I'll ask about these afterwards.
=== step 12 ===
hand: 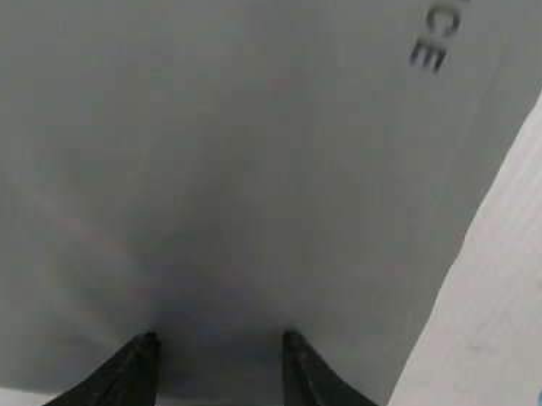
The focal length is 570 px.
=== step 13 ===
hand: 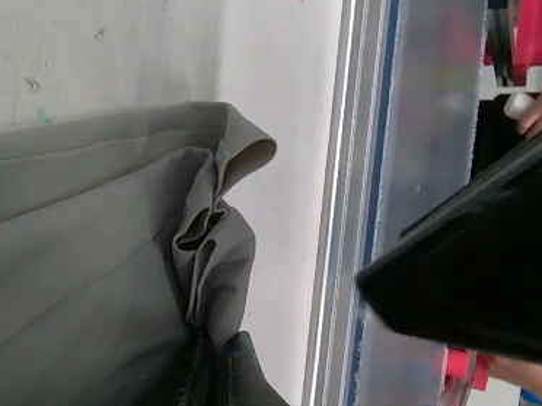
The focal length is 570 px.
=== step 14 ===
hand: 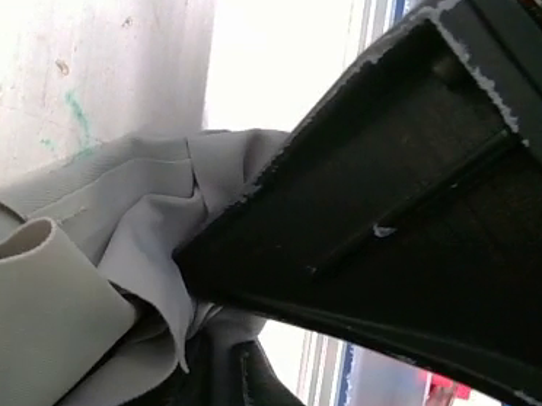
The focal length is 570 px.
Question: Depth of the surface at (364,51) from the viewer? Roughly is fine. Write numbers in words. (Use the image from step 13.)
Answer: twenty-six centimetres

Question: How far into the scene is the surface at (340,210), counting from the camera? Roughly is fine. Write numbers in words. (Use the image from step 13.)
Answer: twenty-five centimetres

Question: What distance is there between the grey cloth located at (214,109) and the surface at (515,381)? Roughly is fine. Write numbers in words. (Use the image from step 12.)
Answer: twelve centimetres

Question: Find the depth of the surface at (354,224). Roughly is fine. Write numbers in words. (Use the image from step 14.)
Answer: ten centimetres

